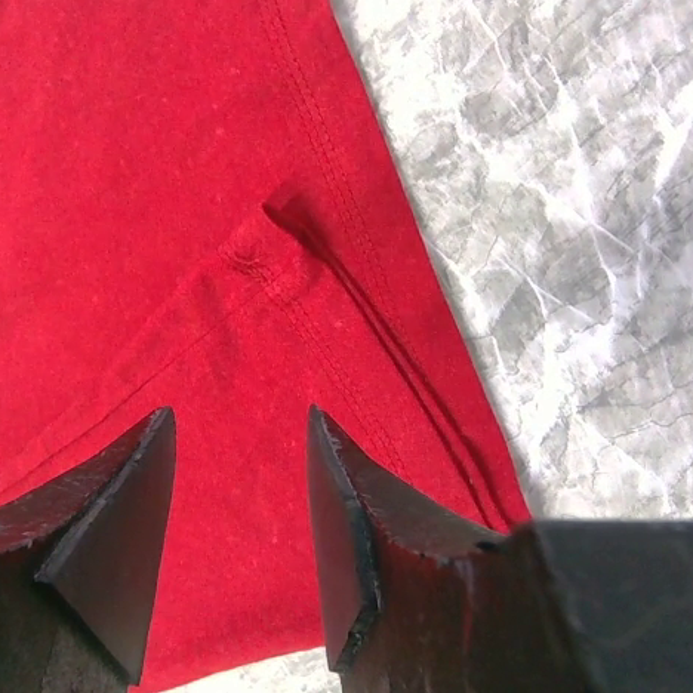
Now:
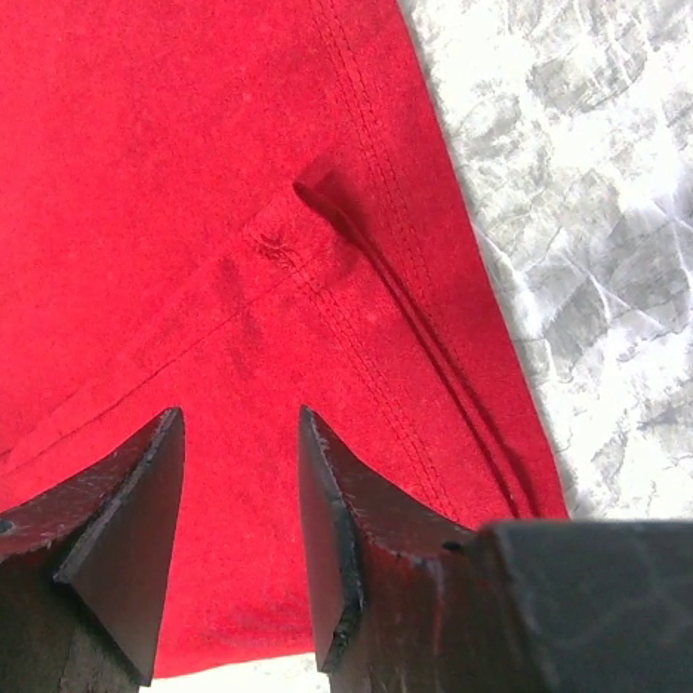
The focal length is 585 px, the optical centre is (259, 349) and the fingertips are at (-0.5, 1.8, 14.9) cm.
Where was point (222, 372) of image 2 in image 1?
[203, 382]
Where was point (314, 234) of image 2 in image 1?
[283, 250]
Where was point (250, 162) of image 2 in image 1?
[224, 188]
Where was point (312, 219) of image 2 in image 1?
[281, 237]
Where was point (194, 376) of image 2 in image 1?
[177, 388]
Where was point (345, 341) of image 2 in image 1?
[315, 347]
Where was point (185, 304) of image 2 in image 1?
[167, 320]
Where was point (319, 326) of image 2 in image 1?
[290, 334]
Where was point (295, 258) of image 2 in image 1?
[266, 272]
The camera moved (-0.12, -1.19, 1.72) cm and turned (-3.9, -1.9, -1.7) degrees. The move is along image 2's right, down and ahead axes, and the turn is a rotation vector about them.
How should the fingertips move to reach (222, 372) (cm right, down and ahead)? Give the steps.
Same point in image 1: (203, 382)
Lens distortion: small
With the camera's turn undone = (203, 382) rotated by (3.9, 1.9, 1.7) degrees = (222, 341)
Shift in y = 341 - 372 = -31 px
Pixels from centre = 341 - 349 = -8 px
Depth = (focal length * move down - pixels from centre * move ahead) / shift = (585 * (-1.19) - (-8) * 1.72) / (-31) = (-696.15 - (-13.76)) / (-31) = -682.39 / (-31) = 22.0 cm
Right of the camera = (x - centre x) * depth / focal length = (222 - 259) * 22.0 / 585 = -1.4 cm
Down from the camera = (y - centre y) * depth / focal length = (372 - 349) * 22.0 / 585 = 0.9 cm
From the fingertips = (right, down, depth) - fingertips = (-1.4, 0.9, 22.0) - (-0.5, 1.8, 14.9) = (-0.9, -0.9, 7.1) cm
Between the fingers? no
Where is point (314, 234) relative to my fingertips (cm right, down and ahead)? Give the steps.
Same point in image 1: (283, 250)
Lens distortion: small
With the camera's turn undone = (283, 250) rotated by (3.9, 1.9, 1.7) degrees = (307, 209)
Shift in y = 209 - 234 = -25 px
Pixels from centre = 209 - 349 = -140 px
Depth = (focal length * move down - pixels from centre * move ahead) / shift = (585 * (-1.19) - (-140) * 1.72) / (-25) = (-696.15 - (-240.8)) / (-25) = -455.35 / (-25) = 18.2 cm
Right of the camera = (x - centre x) * depth / focal length = (314 - 259) * 18.2 / 585 = 1.7 cm
Down from the camera = (y - centre y) * depth / focal length = (234 - 349) * 18.2 / 585 = -3.6 cm
From the fingertips = (right, down, depth) - fingertips = (1.7, -3.6, 18.2) - (-0.5, 1.8, 14.9) = (2.2, -5.4, 3.3) cm
Between the fingers? no
